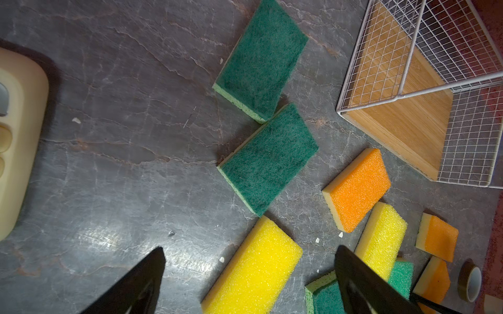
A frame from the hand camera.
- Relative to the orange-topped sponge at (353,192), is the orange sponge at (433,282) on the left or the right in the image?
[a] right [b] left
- a
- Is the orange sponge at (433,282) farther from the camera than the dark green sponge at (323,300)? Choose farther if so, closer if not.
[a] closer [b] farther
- b
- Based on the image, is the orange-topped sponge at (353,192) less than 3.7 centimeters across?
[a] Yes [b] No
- b
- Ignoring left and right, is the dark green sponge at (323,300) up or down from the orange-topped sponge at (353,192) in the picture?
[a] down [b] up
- a
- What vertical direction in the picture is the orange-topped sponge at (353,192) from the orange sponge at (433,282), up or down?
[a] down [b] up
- b
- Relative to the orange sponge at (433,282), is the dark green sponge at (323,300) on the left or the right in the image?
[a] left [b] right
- a
